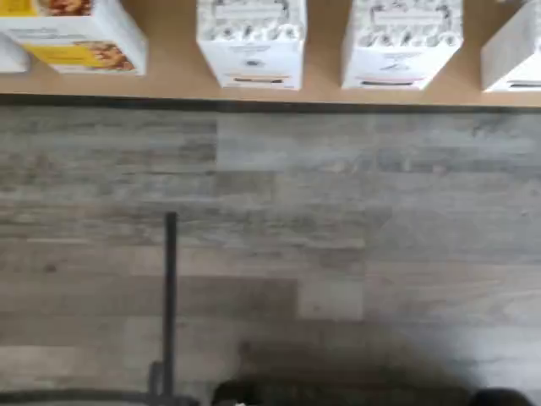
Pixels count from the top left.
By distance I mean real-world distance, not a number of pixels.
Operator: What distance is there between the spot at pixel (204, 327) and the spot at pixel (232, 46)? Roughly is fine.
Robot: About 45 cm apart.
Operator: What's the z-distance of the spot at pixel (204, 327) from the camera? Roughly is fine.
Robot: It's roughly 82 cm from the lens.
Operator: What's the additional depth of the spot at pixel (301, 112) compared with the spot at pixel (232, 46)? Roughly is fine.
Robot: It's 24 cm deeper.
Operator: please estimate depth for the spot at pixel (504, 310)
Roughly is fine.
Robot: About 80 cm from the camera.
